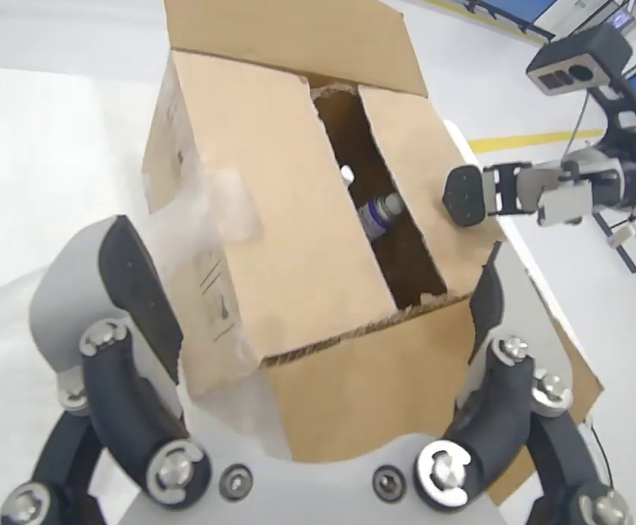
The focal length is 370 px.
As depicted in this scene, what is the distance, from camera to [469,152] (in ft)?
2.547

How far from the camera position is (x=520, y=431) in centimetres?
7.3

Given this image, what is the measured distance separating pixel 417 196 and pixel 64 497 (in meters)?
0.330

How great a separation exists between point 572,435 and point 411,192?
28.9 centimetres

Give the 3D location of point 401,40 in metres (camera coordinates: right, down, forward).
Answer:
(0.101, -0.268, 0.416)

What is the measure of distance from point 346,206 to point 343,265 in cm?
5.2

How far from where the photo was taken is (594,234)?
2619mm

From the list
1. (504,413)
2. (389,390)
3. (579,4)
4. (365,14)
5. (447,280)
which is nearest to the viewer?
(504,413)

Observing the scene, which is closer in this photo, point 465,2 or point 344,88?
point 344,88

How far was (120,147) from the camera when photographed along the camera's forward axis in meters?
0.378

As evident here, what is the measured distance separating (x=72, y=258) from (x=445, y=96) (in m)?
2.541

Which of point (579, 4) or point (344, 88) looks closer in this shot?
point (344, 88)

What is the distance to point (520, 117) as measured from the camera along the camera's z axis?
2.716 meters

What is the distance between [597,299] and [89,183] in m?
2.771

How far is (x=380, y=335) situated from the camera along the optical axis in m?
0.248

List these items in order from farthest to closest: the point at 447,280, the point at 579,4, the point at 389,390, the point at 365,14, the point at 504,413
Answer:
1. the point at 579,4
2. the point at 365,14
3. the point at 447,280
4. the point at 389,390
5. the point at 504,413

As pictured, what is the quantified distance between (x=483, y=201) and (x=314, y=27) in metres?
0.235

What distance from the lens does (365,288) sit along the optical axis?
262 mm

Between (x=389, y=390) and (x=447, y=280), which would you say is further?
(x=447, y=280)

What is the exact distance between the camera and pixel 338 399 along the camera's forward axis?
0.213 metres

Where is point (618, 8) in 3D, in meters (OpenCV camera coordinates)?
(3.309, -2.756, 3.560)

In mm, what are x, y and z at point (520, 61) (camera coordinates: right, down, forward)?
(1920, -1895, 3258)

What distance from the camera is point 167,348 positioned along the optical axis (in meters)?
0.103
